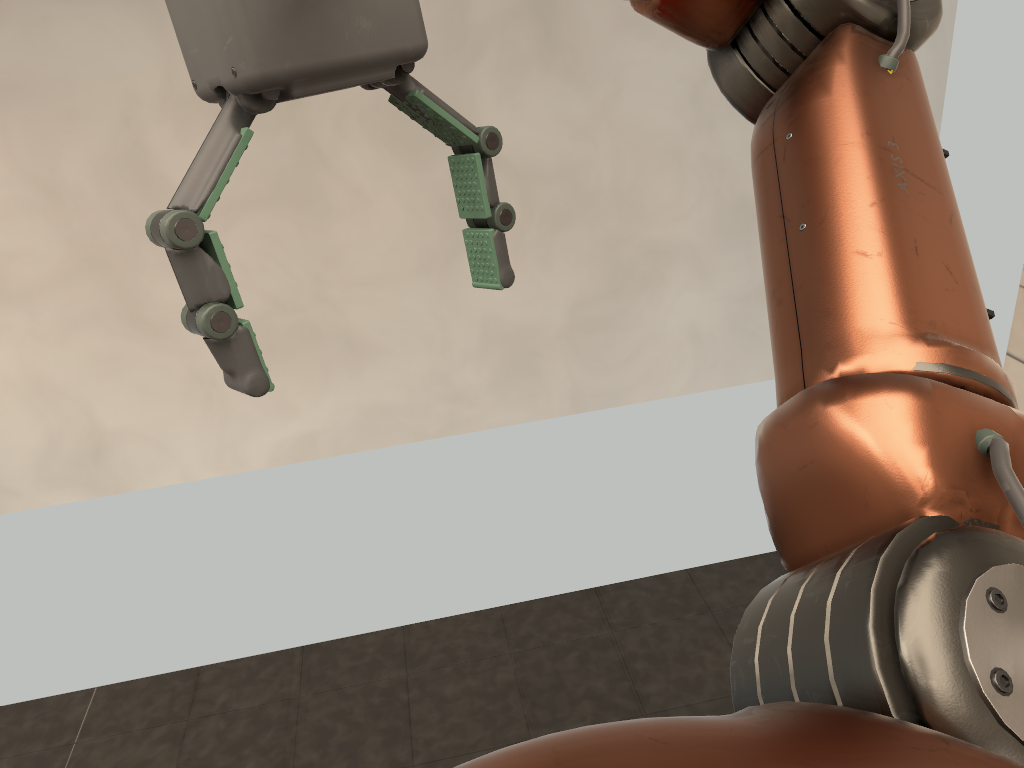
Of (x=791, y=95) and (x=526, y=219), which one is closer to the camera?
(x=791, y=95)

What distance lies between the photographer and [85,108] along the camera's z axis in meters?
2.65

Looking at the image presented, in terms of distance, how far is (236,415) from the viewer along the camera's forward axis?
126.34 inches

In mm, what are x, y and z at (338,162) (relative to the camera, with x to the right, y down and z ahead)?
(-625, -798, 2861)

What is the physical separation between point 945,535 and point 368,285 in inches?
115.21

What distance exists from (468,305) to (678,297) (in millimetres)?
885

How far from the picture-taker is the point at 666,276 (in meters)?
3.27

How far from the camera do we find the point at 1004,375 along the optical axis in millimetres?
322

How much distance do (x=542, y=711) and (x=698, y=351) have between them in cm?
185.1

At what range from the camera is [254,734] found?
6.900ft

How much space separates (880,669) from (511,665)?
6.920 feet

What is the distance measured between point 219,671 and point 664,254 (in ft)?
7.25

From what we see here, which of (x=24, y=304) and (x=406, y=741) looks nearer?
(x=406, y=741)

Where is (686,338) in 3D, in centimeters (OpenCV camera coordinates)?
(75.1, -19.6, 341.4)

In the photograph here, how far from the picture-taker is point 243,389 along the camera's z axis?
34.9cm

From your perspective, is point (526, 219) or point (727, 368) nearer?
point (526, 219)

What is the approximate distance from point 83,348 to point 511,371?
165.0cm

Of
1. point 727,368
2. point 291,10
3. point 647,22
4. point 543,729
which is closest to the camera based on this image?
point 291,10

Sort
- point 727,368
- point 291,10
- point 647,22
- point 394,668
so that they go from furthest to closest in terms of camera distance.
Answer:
point 727,368 → point 647,22 → point 394,668 → point 291,10

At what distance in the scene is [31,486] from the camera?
3.19 metres

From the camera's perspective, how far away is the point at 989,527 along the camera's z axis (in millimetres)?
281

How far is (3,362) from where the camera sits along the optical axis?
2.96 metres

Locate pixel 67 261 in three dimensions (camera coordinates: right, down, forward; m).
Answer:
(-1.594, -0.439, 2.846)
